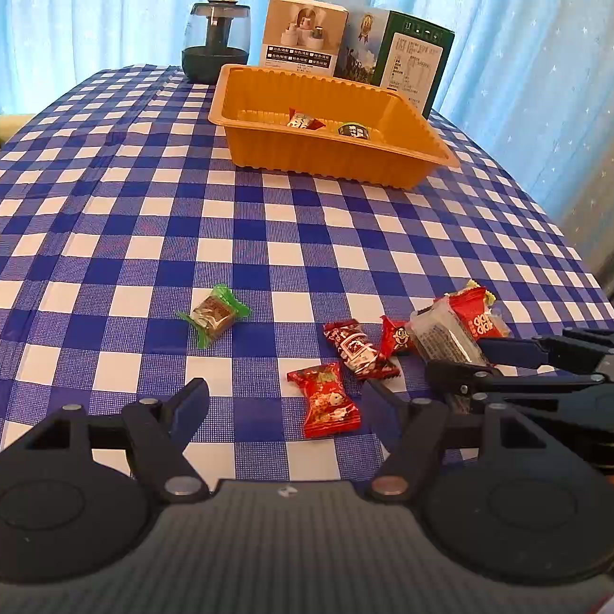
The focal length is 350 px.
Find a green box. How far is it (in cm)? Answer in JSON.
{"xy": [409, 61], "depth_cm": 44.6}
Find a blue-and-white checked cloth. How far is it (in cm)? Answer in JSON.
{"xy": [155, 212], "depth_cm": 29.0}
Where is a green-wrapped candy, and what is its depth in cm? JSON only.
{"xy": [214, 316], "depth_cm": 21.6}
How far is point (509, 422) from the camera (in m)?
0.076
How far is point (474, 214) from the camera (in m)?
0.396
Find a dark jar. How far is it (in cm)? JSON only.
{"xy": [216, 40], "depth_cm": 50.7}
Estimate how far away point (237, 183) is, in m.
0.339
